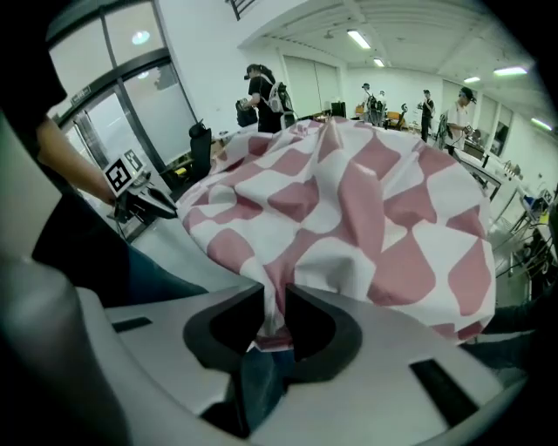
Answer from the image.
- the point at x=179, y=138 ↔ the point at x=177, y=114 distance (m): 0.45
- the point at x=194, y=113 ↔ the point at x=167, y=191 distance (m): 1.51
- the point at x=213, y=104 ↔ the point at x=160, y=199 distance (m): 2.57
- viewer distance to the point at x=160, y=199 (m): 0.27
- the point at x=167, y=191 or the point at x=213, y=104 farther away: point at x=167, y=191
